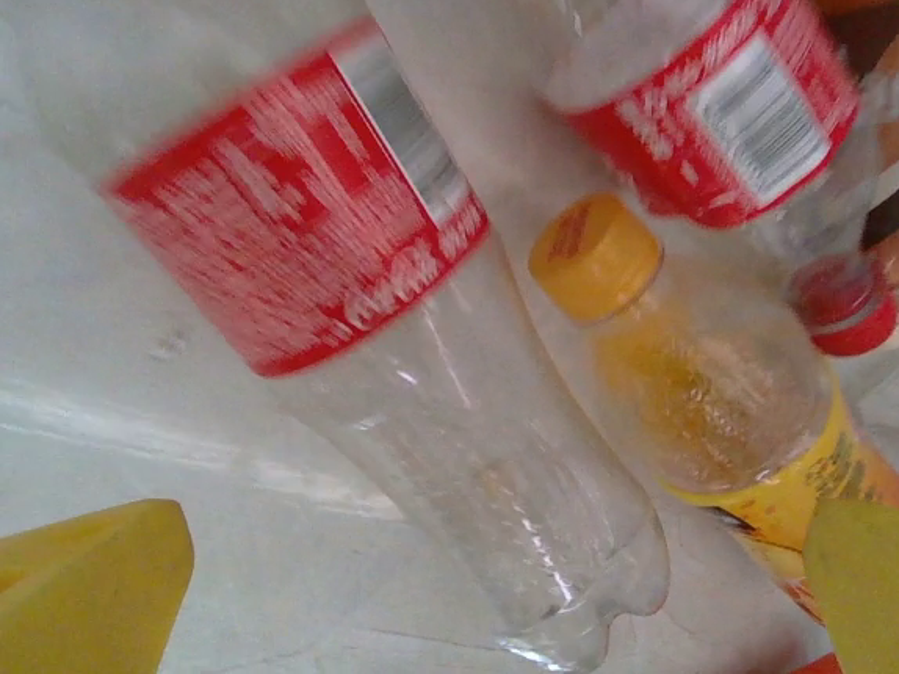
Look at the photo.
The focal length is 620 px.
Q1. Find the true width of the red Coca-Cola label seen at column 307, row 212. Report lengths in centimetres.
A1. Just about 5.4 centimetres.

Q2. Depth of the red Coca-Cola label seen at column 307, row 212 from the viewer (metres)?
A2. 0.101 metres, roughly.

